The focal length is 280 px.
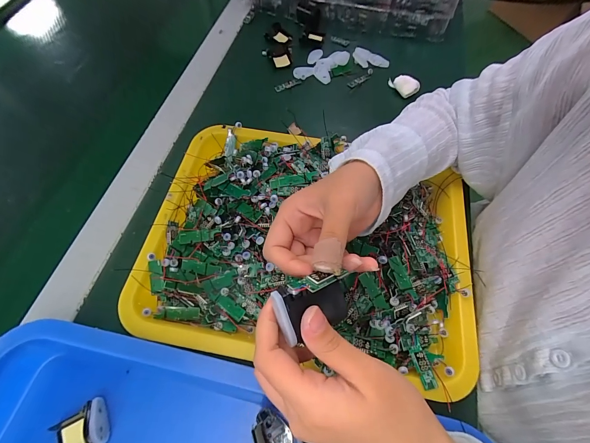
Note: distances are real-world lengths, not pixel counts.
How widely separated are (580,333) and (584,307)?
0.018 meters

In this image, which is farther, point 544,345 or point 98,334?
point 98,334

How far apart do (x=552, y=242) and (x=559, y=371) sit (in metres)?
0.088

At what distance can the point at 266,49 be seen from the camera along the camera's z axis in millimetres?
493

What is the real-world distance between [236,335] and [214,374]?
0.041 m

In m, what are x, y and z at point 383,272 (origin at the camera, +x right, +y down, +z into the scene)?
(0.085, 0.049, 0.274)

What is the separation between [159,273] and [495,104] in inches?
13.96

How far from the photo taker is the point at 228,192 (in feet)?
1.041

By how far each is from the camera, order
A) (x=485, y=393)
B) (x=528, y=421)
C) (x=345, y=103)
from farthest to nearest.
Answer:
(x=345, y=103) → (x=485, y=393) → (x=528, y=421)

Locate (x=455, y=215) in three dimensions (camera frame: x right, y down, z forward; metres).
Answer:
(0.181, -0.007, 0.321)

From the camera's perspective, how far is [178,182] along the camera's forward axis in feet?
1.077

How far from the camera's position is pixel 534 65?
0.721 ft

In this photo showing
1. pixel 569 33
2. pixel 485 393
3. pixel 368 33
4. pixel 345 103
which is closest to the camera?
pixel 569 33

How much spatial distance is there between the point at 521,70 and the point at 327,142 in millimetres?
181

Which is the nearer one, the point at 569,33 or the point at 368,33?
the point at 569,33

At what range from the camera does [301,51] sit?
492 millimetres

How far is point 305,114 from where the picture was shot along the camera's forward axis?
45.7 cm

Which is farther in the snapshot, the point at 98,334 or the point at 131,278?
the point at 131,278

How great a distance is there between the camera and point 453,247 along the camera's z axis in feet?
1.008

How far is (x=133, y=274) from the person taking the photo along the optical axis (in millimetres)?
277

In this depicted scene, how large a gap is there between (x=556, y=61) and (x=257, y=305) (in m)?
0.310

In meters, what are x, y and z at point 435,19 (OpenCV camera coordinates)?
(0.241, -0.346, 0.489)

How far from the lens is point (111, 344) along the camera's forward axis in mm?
244
